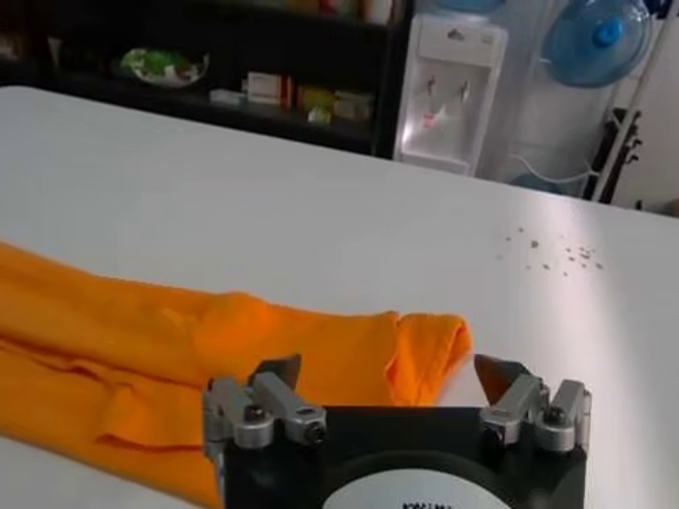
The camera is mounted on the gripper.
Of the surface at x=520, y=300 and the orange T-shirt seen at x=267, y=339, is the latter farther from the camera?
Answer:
Nope
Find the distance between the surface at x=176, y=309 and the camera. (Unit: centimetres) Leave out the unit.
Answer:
36.1
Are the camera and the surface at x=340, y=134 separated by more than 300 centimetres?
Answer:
Nope
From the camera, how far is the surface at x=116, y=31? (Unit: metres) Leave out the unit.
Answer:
2.054
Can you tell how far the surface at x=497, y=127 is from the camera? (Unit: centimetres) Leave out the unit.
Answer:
171.2
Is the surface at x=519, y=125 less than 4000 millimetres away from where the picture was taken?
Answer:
Yep
